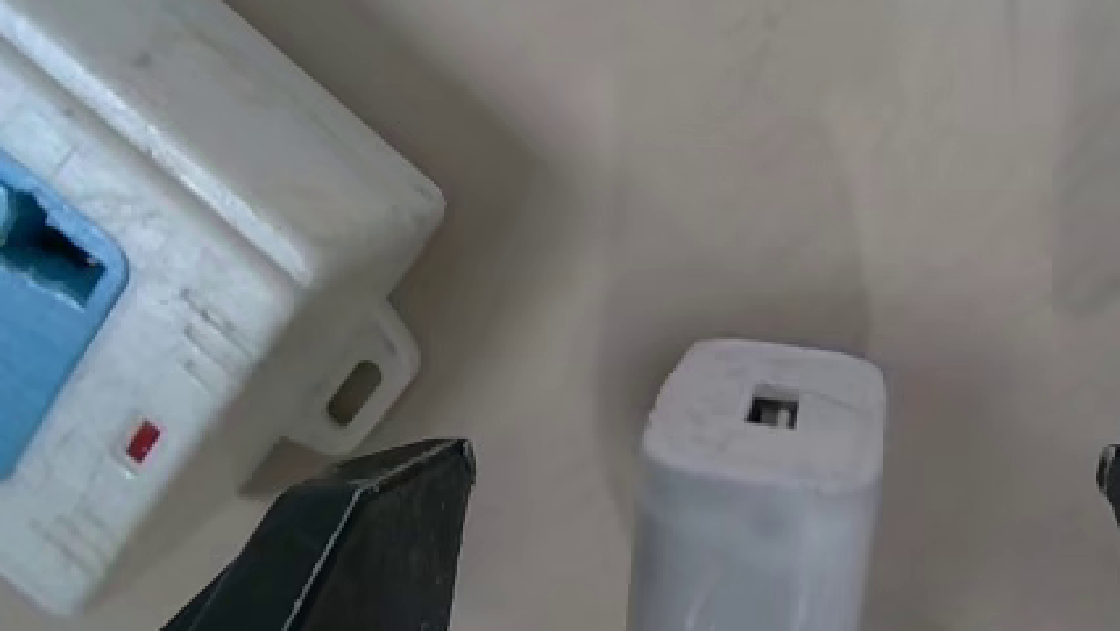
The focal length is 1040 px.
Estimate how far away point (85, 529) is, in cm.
9.8
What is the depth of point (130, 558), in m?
0.103
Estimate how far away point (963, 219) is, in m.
0.109
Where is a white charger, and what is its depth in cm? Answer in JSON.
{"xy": [747, 613], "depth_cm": 9.3}
